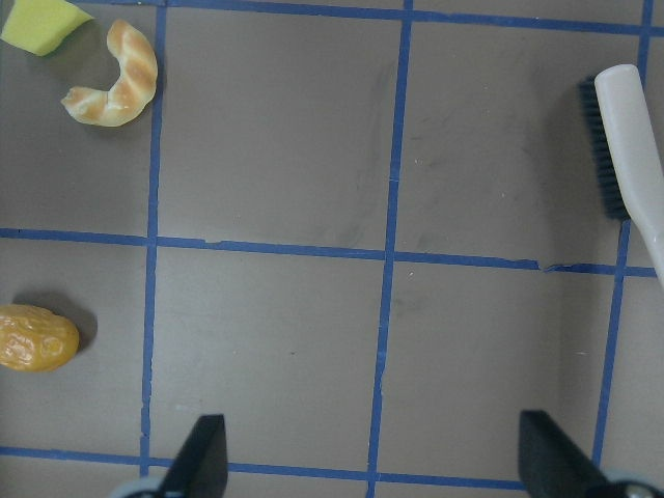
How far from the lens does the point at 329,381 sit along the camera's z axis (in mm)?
508

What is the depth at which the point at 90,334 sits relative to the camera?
0.506 m

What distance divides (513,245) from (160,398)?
40.5cm

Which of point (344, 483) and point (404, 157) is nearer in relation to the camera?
point (404, 157)

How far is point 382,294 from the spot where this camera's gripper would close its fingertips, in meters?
0.342

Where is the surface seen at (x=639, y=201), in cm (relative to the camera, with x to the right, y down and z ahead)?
(27.7, -4.0, 43.9)

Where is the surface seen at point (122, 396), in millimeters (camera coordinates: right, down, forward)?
(-230, 161, 512)

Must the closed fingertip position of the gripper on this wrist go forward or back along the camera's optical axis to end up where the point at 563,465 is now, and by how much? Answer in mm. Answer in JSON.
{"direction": "back", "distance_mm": 42}

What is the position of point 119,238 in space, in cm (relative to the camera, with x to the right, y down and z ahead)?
(-22.6, -0.8, 49.7)

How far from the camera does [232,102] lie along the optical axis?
1.587 ft

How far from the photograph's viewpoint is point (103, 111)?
0.460 meters

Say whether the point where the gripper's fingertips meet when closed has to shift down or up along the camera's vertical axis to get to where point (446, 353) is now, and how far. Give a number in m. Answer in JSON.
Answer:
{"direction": "down", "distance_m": 0.053}

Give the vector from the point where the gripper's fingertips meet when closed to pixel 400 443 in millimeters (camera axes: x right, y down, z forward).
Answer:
(57, 152, 355)

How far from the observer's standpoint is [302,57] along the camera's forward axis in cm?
47.9

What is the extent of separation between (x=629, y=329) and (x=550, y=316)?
85 millimetres

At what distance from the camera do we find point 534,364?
1.660 feet

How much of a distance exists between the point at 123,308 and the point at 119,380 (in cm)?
7.8

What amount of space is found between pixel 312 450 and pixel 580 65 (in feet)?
1.585

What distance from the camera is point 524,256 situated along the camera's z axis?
496 mm

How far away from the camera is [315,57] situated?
478 millimetres

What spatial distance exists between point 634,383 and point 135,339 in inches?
20.88

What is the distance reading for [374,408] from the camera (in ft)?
1.677

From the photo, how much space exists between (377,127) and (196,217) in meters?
0.206
